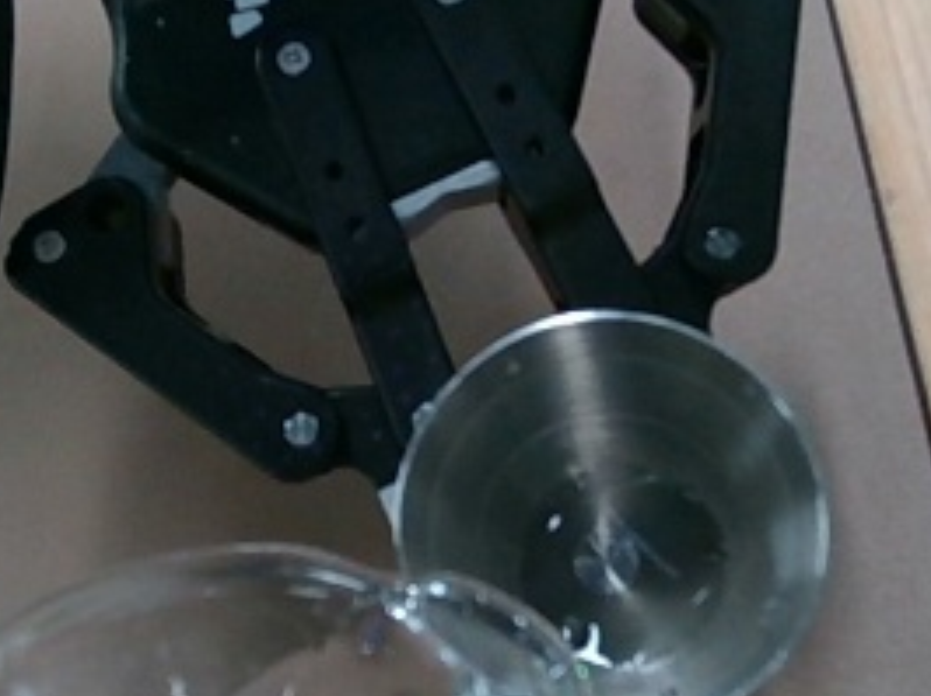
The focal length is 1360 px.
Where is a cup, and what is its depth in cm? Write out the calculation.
Position in the image: (624, 519)
Edge pixels: (458, 372), (796, 650)
Size in the image = sqrt((796 - 458)^2 + (650 - 372)^2) = 438 px
Actual size: about 5.7 cm
Depth = focal length * actual size / size in the image = 1360 * 5.7 / 438 = 17.7 cm
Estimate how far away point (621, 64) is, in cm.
36.6
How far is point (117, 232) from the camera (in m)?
0.202
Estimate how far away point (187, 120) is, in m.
0.192
